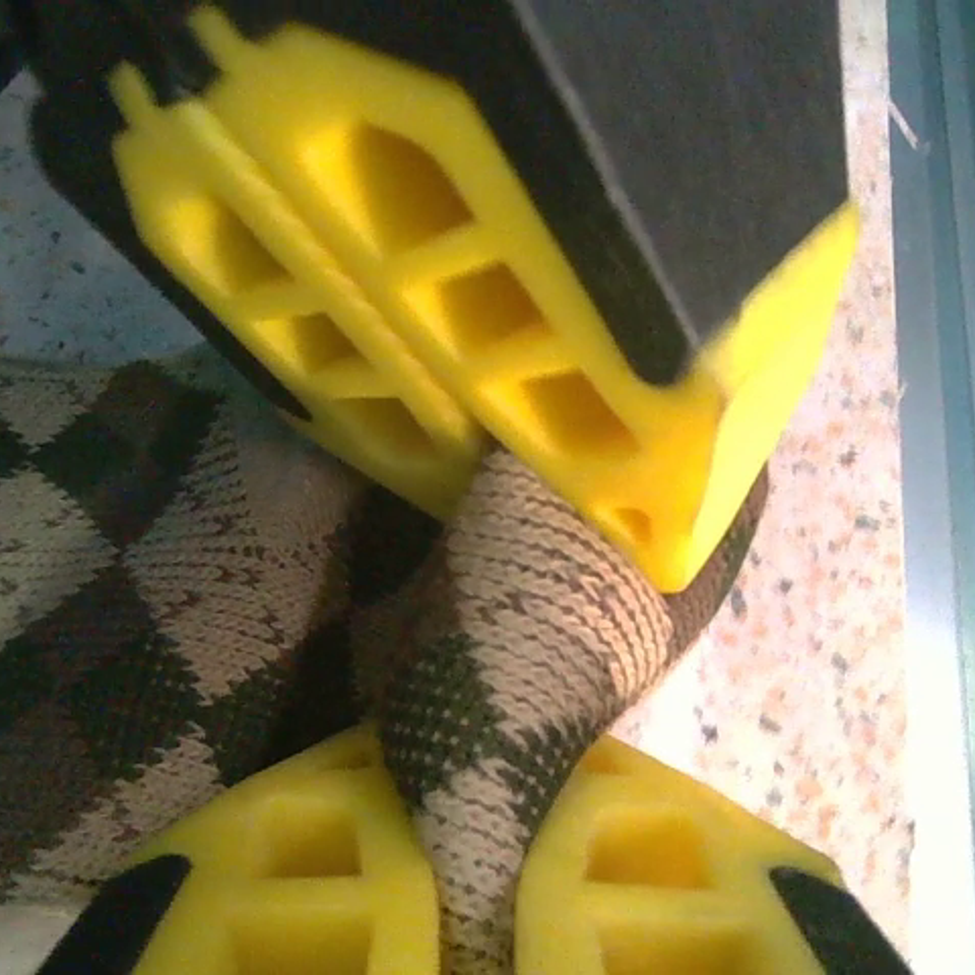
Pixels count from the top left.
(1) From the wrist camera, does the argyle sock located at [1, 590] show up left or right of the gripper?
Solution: My answer: left.
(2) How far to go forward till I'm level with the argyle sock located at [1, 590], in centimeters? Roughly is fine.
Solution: Looks like 1cm.
